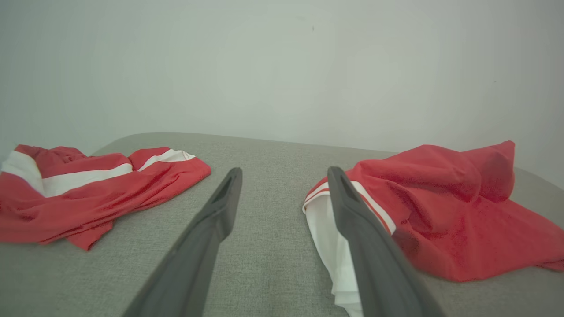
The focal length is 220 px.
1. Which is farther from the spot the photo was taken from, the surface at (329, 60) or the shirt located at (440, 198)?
the surface at (329, 60)
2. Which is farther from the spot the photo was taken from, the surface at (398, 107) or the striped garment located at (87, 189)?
the surface at (398, 107)
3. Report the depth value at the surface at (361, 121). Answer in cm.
63.7 cm
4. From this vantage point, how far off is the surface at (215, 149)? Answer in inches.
15.6 in
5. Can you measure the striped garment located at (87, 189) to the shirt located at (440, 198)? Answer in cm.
40.0 cm
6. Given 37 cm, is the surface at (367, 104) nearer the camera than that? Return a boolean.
false
